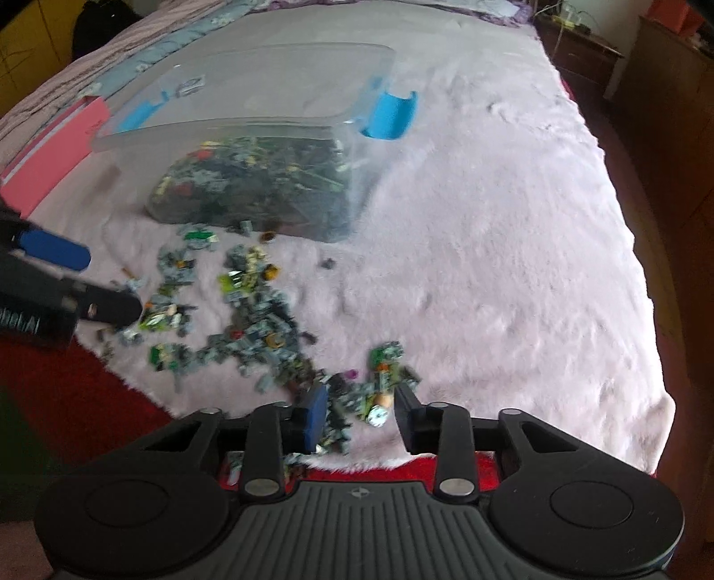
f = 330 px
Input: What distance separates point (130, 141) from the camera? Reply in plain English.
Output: From the lens, point (130, 141) is about 8 inches away.
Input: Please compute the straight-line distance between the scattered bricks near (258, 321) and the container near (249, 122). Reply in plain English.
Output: The straight-line distance between the scattered bricks near (258, 321) and the container near (249, 122) is 6 inches.
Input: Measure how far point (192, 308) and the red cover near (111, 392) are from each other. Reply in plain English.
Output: Point (192, 308) and the red cover near (111, 392) are 5 inches apart.
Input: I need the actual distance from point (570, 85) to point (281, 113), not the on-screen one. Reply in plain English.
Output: Measured in 3D, the distance from point (570, 85) to point (281, 113) is 62 inches.
